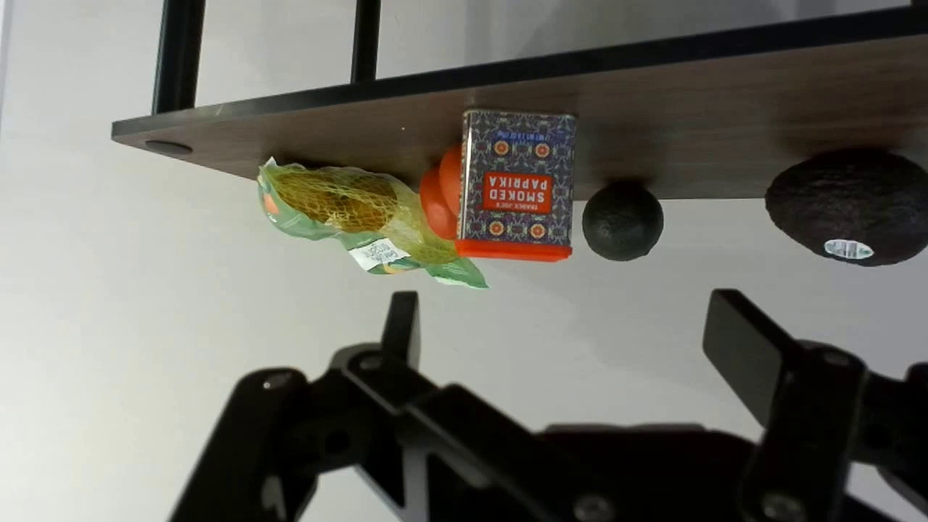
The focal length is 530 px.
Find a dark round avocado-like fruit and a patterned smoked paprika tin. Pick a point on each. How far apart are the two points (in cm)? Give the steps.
Dark round avocado-like fruit: at (845, 198), depth ≈ 30.2 cm
Patterned smoked paprika tin: at (517, 154), depth ≈ 28.8 cm
Difference across the image ≈ 18.9 cm
Depth difference = 30.2 - 28.8 = 1.4 cm
Straight-line distance = √(difference across the image² + depth difference²) = √(18.9² + 1.4²) = 19.0 cm
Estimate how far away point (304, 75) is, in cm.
86.9
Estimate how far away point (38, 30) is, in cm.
125.6
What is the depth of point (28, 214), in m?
1.22
